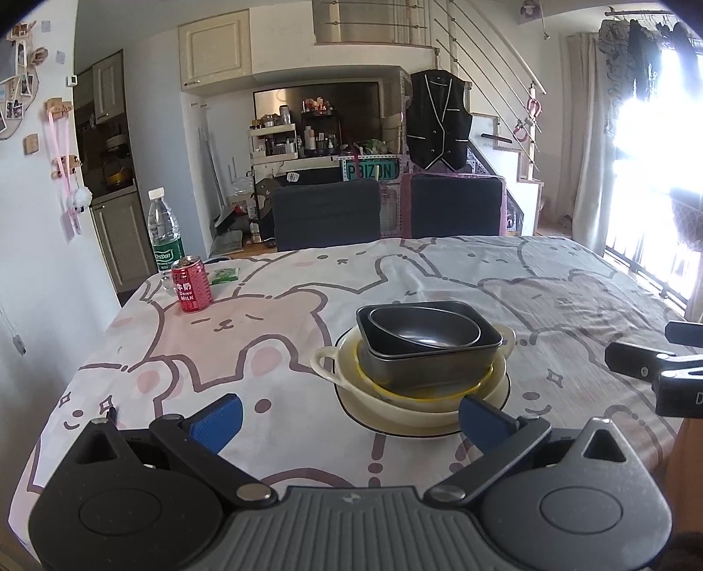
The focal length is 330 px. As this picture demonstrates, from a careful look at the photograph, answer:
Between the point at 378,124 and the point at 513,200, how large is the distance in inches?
48.48

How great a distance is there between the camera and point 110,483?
0.05 metres

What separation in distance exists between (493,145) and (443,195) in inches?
52.02

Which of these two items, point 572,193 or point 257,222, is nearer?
point 257,222

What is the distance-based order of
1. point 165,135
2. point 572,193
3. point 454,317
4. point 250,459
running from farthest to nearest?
point 572,193 → point 165,135 → point 454,317 → point 250,459

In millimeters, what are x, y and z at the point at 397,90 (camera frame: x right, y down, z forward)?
(322, -1574, 1820)

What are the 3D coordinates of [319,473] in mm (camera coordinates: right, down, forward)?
(-29, 145, 288)

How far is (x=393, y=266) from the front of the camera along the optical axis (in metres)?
0.67

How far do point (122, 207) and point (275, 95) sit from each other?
1423 mm

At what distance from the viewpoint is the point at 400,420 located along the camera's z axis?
287 millimetres

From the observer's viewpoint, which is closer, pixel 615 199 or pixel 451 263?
pixel 451 263

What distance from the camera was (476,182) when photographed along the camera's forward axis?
1.14 m

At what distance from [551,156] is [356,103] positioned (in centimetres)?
193.0

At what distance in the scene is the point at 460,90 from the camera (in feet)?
5.62

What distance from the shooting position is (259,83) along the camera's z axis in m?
1.82

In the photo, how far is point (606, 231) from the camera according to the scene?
7.372 ft

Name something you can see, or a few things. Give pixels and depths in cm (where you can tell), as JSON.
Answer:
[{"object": "green packet", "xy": [224, 275], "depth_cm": 68.2}, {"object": "red milk can", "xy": [192, 284], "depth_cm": 53.9}, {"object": "yellow-rimmed bowl", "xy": [422, 389], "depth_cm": 29.1}, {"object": "dark oval bowl", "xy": [424, 332]}, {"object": "bear-print cloth", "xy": [549, 281], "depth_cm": 59.8}, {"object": "white plate", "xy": [396, 422], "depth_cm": 29.1}]

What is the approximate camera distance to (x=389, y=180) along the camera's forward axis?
209.4 cm
